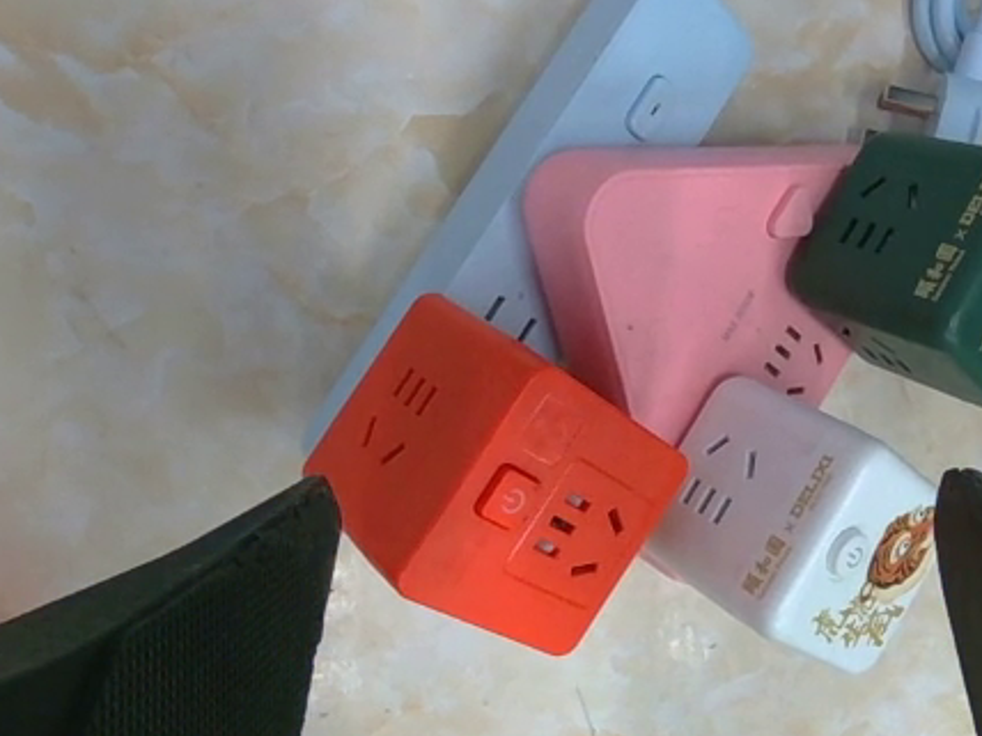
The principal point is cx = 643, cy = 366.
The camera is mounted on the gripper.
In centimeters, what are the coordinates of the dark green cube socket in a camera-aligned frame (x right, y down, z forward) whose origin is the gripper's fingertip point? (7.6, -4.6, 10.0)
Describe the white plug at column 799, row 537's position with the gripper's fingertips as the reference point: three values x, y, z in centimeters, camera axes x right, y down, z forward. (3.8, 2.2, 9.2)
